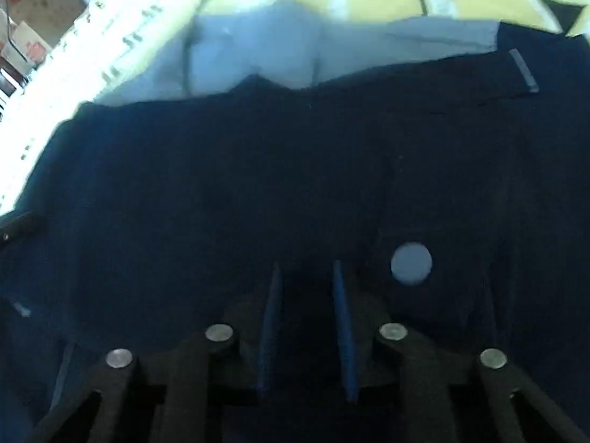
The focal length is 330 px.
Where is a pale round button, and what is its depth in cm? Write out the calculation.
Position in the image: (410, 261)
Opposite edges: (411, 242), (411, 286)
Size in pixels = 286 - 242 = 44 px
Real size: about 1.7 cm
Distance = focal length * real size / size in pixels = 330 * 1.7 / 44 = 12.8 cm
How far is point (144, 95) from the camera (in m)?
0.259
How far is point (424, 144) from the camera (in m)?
0.142
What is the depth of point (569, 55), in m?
0.135
